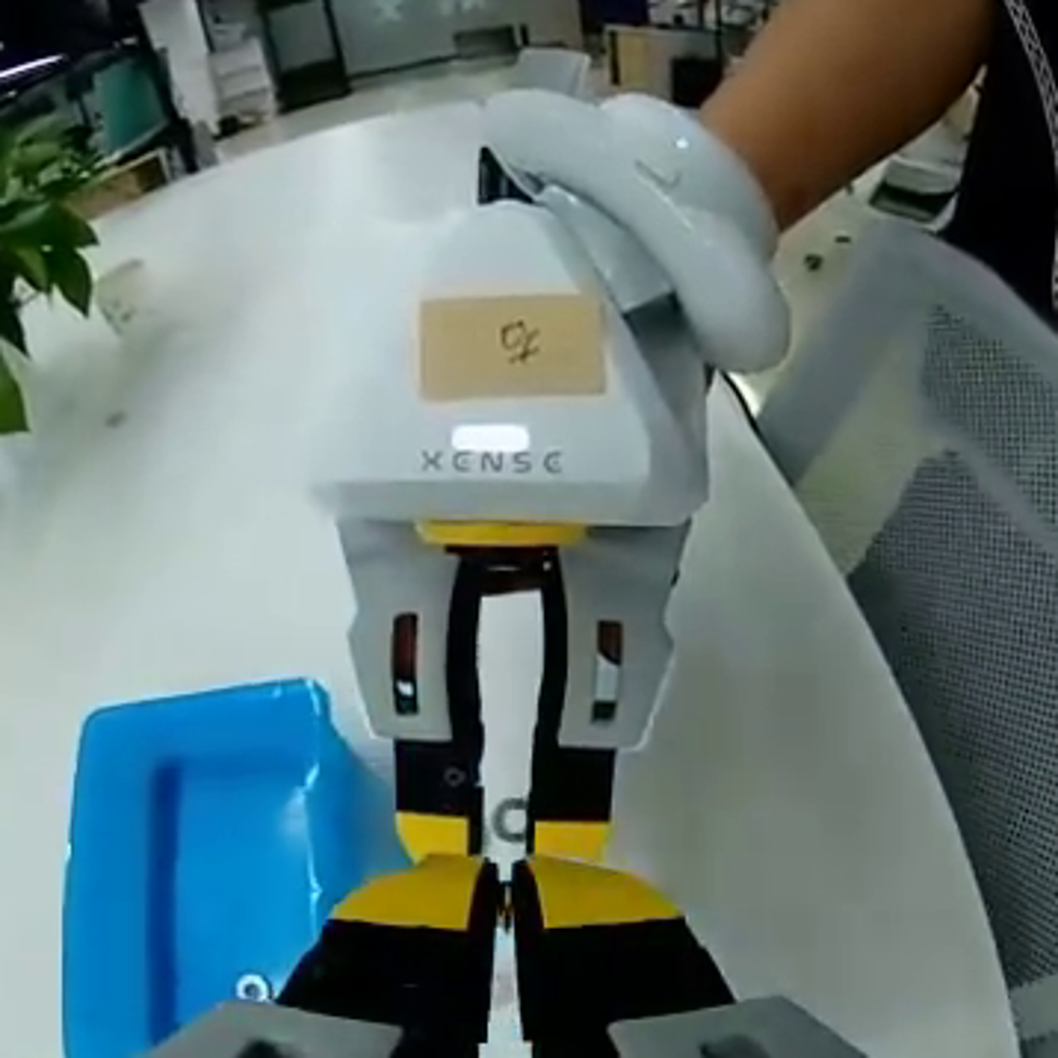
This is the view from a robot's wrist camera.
> how long is the thing, the tan sticker
2.4 centimetres
> How far away from the viewer does the blue container sit?
24.9 centimetres
